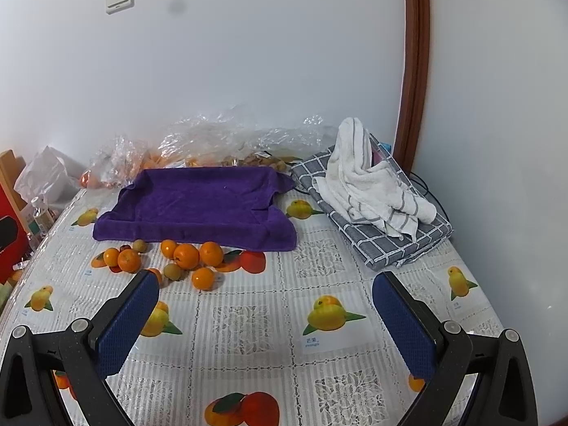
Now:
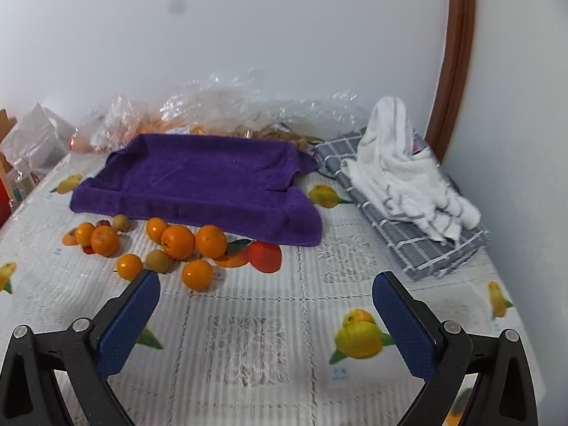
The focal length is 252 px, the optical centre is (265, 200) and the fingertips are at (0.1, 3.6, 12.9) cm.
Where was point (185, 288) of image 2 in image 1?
[195, 289]
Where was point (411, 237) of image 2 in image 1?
[370, 236]
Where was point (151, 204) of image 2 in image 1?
[162, 229]
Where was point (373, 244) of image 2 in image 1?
[340, 245]
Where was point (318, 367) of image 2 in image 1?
[294, 338]
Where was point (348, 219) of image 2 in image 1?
[320, 226]
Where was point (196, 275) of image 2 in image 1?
[202, 279]
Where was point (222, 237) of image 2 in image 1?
[219, 250]
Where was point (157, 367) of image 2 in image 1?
[178, 347]
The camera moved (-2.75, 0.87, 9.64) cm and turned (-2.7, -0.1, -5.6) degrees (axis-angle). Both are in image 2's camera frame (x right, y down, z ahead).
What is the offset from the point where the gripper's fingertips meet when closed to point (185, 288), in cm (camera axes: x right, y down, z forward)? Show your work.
In image 1: (195, 289)
Lens distortion: too large to triangulate
Depth by eye: about 25.7 cm
Right of the camera: about -8.9 cm
Down from the camera: about 9.7 cm
Offset = (right, down, depth) - fingertips = (-8.9, 9.7, 25.7) - (0.1, 3.6, 12.9) = (-9.0, 6.1, 12.8) cm
Between the fingers? no
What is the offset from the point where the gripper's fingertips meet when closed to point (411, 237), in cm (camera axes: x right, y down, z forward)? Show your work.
In image 1: (370, 236)
Lens distortion: too large to triangulate
Depth by eye: about 29.6 cm
Right of the camera: about 19.6 cm
Down from the camera: about 5.0 cm
Offset = (right, down, depth) - fingertips = (19.6, 5.0, 29.6) - (0.1, 3.6, 12.9) = (19.5, 1.4, 16.7) cm
Between the fingers? no
